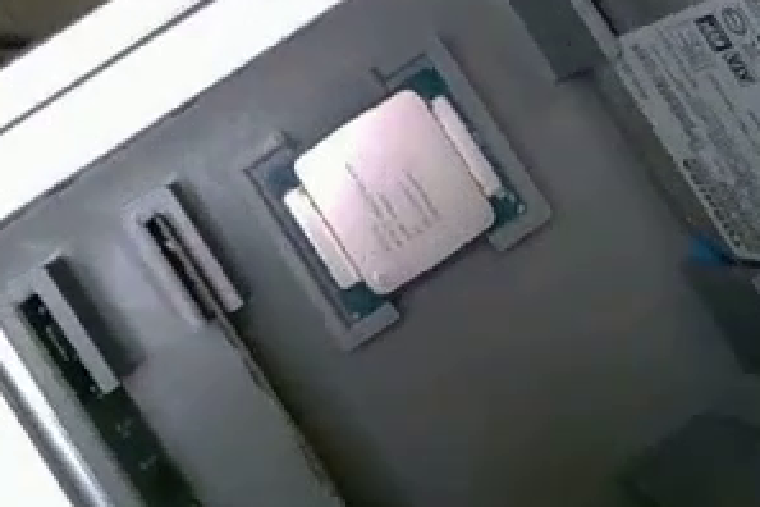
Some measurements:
To move the view from the ram over to the processor chip at x=405, y=195, should the frame pan right or left?
Answer: right
To group a napkin with the ram, which side of the photo, right or left, should it be placed on?
Answer: left
After applying np.flipud to the image, which would appear higher, the ram or the processor chip at x=405, y=195?
Answer: the ram
